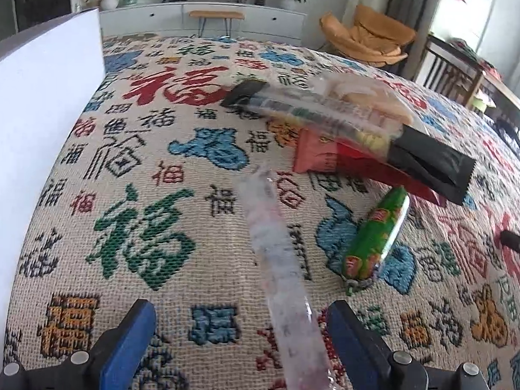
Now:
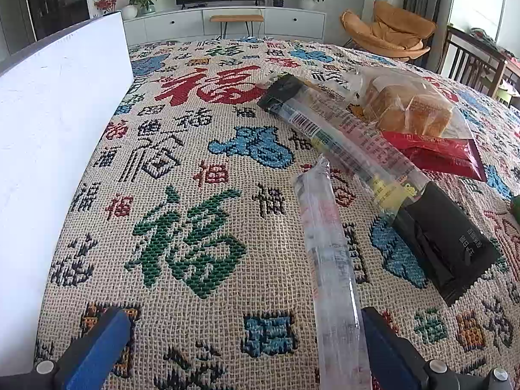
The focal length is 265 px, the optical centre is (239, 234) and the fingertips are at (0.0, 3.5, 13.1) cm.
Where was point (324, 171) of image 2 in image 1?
[271, 174]
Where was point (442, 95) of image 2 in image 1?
[405, 103]
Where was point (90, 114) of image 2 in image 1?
[60, 112]
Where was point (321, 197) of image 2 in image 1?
[268, 199]
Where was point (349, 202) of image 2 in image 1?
[298, 204]
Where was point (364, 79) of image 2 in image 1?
[327, 85]
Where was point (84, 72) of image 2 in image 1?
[56, 72]
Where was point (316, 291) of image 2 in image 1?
[268, 286]
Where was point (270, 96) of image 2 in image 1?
[233, 98]
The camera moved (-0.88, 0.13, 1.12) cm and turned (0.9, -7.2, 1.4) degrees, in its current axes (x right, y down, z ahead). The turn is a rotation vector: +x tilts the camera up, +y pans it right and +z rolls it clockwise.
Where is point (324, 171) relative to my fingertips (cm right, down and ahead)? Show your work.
In image 1: (271, 174)
Lens distortion: too large to triangulate
Depth by eye ≈ 14.7 cm
Right of the camera ≈ 5.0 cm
Down from the camera ≈ -3.7 cm
Offset = (right, down, depth) − fingertips = (5.0, -3.7, 14.7) − (0.0, 3.5, 13.1) = (5.0, -7.2, 1.6) cm
Is that point where the fingertips would close? no
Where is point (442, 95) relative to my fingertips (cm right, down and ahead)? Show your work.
In image 1: (405, 103)
Lens distortion: too large to triangulate
Depth by eye ≈ 17.0 cm
Right of the camera ≈ 19.3 cm
Down from the camera ≈ -13.2 cm
Offset = (right, down, depth) − fingertips = (19.3, -13.2, 17.0) − (0.0, 3.5, 13.1) = (19.3, -16.7, 3.9) cm
Is that point where the fingertips would close? no
